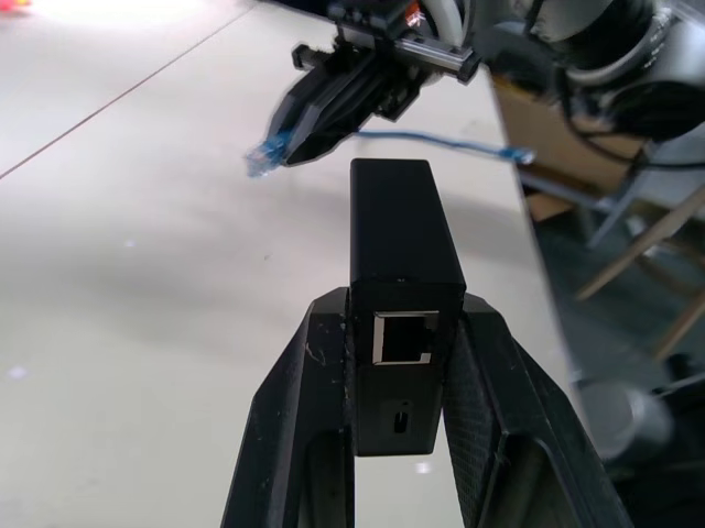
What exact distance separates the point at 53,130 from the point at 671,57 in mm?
426

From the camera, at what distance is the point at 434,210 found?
0.097m

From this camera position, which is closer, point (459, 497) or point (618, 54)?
point (459, 497)

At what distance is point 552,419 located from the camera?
0.062 meters

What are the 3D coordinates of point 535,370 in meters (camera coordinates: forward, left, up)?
(0.070, -0.030, -0.017)

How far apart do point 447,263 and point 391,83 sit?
0.161m

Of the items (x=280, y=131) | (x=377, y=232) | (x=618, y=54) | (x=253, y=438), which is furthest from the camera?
(x=618, y=54)

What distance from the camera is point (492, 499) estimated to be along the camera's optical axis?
6.5 centimetres

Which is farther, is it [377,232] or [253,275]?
[253,275]

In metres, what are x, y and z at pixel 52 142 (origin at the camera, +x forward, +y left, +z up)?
(0.318, 0.223, 0.092)

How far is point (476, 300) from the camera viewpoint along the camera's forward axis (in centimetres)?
8.7

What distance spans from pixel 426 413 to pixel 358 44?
178 mm

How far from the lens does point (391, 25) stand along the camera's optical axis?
0.193m

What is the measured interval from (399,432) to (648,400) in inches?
15.31

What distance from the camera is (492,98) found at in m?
0.538

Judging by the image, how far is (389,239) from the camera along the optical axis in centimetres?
8.8

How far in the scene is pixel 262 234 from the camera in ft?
0.959

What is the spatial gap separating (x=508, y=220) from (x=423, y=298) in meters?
0.307

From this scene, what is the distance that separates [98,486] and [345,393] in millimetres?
155

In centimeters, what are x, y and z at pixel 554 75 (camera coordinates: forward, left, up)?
(28.3, -13.3, 12.6)

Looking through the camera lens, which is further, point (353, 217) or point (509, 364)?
point (353, 217)

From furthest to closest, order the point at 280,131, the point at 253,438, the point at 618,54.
1. the point at 618,54
2. the point at 280,131
3. the point at 253,438

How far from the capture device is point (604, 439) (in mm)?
364
